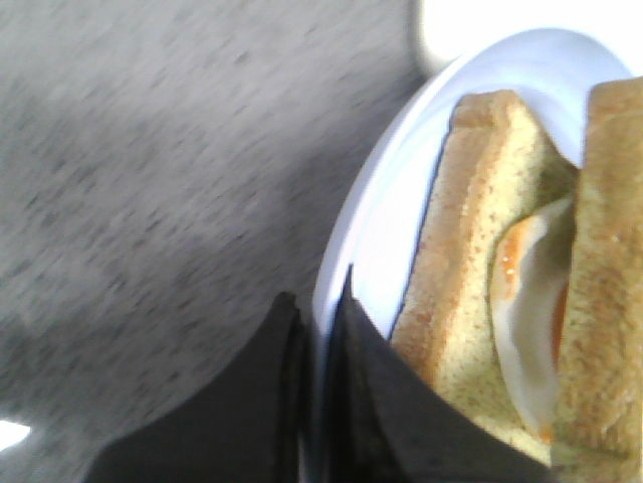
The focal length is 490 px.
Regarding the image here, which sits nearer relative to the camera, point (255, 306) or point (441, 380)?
point (441, 380)

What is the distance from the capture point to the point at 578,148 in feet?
0.667

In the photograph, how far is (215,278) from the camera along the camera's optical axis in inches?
7.14

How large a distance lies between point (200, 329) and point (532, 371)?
0.367 feet

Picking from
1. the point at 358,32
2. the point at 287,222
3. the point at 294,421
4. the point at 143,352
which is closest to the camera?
the point at 294,421

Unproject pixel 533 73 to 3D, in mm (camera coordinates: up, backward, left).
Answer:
(54, -184, -78)

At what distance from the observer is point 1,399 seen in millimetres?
151

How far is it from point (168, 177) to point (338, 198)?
0.224 feet

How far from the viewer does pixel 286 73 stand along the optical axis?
0.671ft

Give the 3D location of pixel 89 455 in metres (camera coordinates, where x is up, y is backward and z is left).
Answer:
(-0.075, -0.159, 0.074)

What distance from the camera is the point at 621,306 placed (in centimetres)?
12.8

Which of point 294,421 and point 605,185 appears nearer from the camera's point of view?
point 294,421

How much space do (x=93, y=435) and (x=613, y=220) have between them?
0.171 metres

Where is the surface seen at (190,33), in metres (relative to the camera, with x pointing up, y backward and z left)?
(0.071, -0.191, 0.051)

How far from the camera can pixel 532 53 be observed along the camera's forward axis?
0.173m

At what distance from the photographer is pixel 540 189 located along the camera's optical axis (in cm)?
17.3

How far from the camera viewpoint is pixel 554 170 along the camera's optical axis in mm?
176

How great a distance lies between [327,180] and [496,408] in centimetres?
10.5

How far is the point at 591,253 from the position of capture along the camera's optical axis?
0.471ft

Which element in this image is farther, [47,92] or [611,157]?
[47,92]

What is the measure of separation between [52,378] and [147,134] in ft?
0.286

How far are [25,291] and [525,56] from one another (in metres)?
0.184

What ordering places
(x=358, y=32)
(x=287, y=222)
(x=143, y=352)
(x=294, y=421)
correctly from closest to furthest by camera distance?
1. (x=294, y=421)
2. (x=143, y=352)
3. (x=287, y=222)
4. (x=358, y=32)
